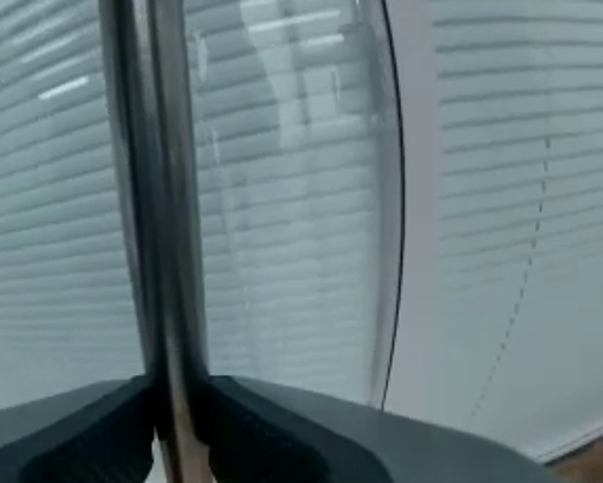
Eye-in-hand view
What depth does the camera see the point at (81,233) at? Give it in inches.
~9.7 in
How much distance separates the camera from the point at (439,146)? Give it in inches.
~9.8 in
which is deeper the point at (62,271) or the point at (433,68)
the point at (62,271)
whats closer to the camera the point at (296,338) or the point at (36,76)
the point at (36,76)
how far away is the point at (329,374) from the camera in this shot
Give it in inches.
~14.4 in
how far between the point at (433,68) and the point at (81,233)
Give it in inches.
~12.7 in
